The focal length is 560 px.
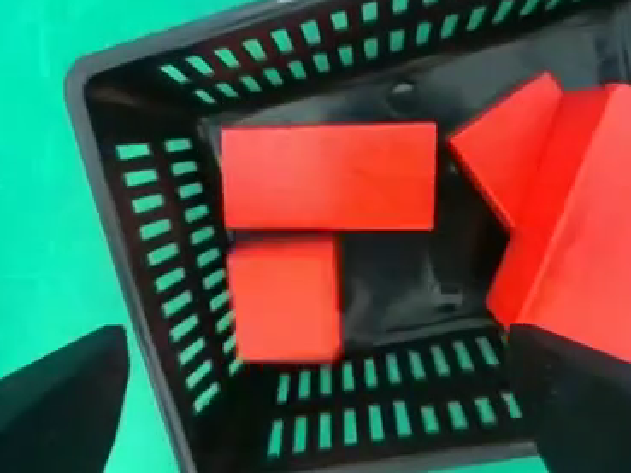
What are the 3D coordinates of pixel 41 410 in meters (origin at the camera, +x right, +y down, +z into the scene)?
(-0.036, 0.023, 0.069)

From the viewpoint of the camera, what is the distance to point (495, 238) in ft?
0.59

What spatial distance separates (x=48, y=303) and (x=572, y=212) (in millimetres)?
171

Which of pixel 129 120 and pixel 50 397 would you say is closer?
pixel 50 397

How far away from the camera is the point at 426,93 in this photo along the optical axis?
17.3 cm

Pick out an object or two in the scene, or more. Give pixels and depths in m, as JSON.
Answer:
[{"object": "red tray", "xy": [397, 296], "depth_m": 0.184}]

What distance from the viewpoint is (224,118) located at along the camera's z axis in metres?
0.18

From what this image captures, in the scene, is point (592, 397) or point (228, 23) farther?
point (228, 23)

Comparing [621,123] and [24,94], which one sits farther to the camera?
[24,94]

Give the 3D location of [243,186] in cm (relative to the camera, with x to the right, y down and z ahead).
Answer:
(-2.1, -1.4, 16.1)

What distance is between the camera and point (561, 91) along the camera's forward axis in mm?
155

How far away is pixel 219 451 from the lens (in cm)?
15.0

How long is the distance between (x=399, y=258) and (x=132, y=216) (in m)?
0.09

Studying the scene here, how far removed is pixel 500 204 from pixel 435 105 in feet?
0.12

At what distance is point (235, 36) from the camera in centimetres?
12.8

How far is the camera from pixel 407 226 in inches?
6.28

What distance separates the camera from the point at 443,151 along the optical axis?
0.18 m
